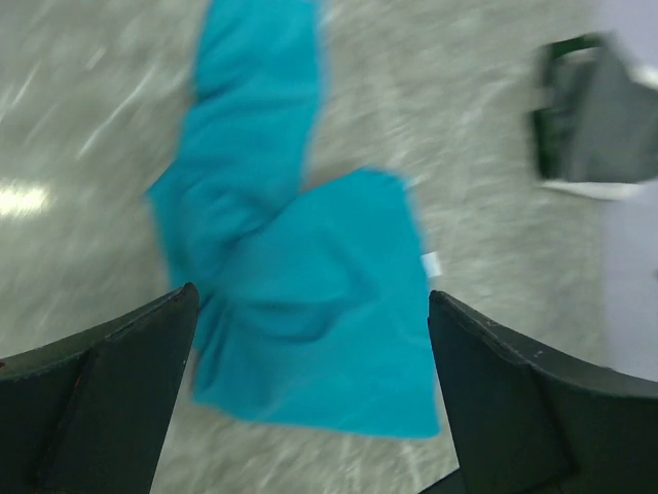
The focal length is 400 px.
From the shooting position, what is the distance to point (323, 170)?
0.370m

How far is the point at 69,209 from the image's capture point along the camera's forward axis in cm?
25.7

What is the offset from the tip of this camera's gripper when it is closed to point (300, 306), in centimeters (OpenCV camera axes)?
(-1.5, 2.6, 16.6)

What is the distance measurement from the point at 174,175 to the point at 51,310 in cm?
11.7

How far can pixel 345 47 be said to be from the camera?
0.382 m

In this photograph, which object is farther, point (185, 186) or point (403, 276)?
point (403, 276)

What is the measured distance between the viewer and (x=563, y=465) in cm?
6.5

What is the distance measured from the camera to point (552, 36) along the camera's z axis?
23.86 inches

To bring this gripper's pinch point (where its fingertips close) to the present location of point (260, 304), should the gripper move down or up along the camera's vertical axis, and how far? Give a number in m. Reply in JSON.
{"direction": "down", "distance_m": 0.023}

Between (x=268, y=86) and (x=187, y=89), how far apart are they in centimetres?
6.1

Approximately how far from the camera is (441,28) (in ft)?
1.511

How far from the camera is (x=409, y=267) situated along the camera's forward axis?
403 millimetres

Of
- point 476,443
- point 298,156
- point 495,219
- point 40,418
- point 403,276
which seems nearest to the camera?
point 40,418

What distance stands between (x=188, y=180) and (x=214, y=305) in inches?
3.60

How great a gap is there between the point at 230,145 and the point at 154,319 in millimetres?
205

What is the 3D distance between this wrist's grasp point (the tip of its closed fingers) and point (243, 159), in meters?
0.180

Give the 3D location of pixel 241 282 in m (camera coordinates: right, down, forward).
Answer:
(-0.062, 0.024, 0.291)

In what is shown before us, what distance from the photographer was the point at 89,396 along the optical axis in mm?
83

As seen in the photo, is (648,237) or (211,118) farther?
(648,237)

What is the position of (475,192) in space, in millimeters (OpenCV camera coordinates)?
(185, -71, 501)

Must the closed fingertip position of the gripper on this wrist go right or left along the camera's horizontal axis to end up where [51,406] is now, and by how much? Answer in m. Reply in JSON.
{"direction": "left", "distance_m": 0.044}

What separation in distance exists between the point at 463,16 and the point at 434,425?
477mm

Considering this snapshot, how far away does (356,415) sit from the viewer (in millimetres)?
381

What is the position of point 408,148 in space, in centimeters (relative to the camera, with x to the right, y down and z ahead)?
(8.7, -10.9, 43.3)

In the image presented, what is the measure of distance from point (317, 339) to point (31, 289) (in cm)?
19.9

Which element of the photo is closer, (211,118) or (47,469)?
(47,469)

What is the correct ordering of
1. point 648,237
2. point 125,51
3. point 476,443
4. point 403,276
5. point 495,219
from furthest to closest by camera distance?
point 648,237 > point 495,219 > point 403,276 > point 125,51 > point 476,443
